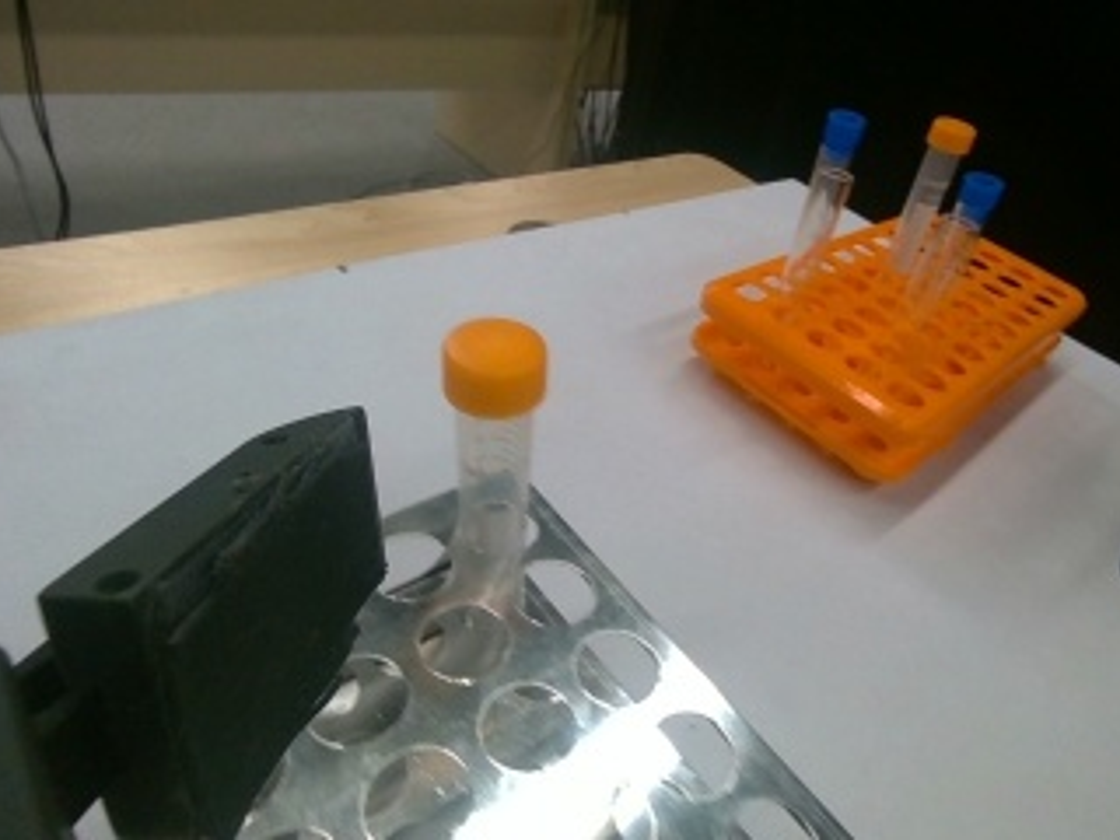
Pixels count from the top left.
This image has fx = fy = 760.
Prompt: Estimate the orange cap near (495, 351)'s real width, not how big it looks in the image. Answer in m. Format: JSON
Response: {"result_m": 0.020}

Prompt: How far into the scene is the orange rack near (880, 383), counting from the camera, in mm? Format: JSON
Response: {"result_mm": 328}

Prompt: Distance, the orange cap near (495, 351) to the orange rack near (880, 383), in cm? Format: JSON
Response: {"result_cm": 21.8}

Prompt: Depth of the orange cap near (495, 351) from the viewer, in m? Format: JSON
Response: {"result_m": 0.150}

